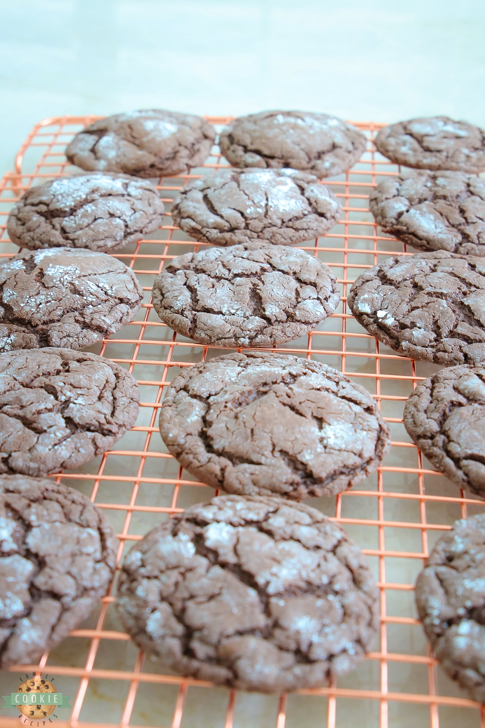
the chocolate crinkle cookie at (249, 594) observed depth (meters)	0.243
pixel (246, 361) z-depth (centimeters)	30.7
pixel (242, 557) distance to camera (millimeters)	249
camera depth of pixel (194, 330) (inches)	12.7
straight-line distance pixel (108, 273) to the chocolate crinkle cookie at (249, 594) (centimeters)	15.1
